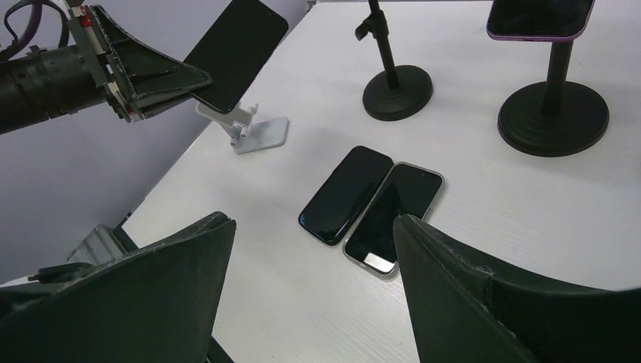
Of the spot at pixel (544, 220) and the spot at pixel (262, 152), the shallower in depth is the spot at pixel (544, 220).
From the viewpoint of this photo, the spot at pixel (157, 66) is 329 millimeters away.
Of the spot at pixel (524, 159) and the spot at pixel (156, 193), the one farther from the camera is the spot at pixel (156, 193).
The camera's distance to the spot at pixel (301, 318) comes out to 397 millimeters.
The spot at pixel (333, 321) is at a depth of 379 millimeters.
